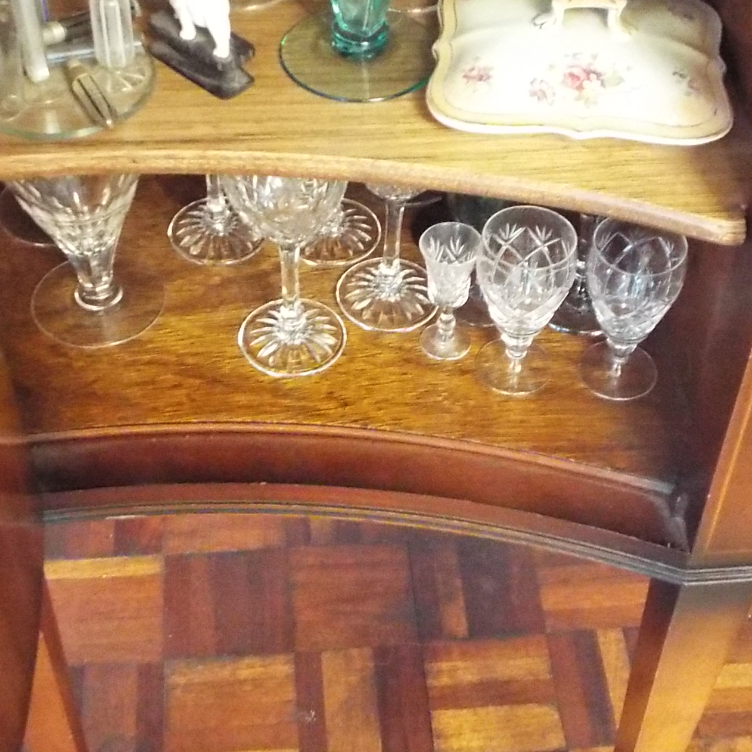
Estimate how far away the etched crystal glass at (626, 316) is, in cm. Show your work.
Opposite edges: (645, 227), (603, 397)
Real size ~ 10.0 cm
Size in the image = sqrt((645 - 603)**2 + (397 - 227)**2) = 175 px
Focal length ~ 1440 px
Distance = focal length * real size / size in the image = 1440 * 10.0 / 175 = 82.3 cm
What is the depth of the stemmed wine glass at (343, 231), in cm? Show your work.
Opposite edges: (365, 205), (312, 267)
Real size ~ 5.0 cm
Size in the image = sqrt((365 - 312)**2 + (267 - 205)**2) = 82 px
Distance = focal length * real size / size in the image = 1440 * 5.0 / 82 = 87.8 cm
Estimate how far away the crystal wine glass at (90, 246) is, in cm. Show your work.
Opposite edges: (71, 175), (106, 346)
Real size ~ 10.1 cm
Size in the image = sqrt((106 - 71)**2 + (346 - 175)**2) = 175 px
Distance = focal length * real size / size in the image = 1440 * 10.1 / 175 = 83.1 cm
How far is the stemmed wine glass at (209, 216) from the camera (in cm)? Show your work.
Opposite edges: (205, 177), (257, 250)
Real size ~ 5.5 cm
Size in the image = sqrt((257 - 205)**2 + (250 - 177)**2) = 90 px
Distance = focal length * real size / size in the image = 1440 * 5.5 / 90 = 88.0 cm
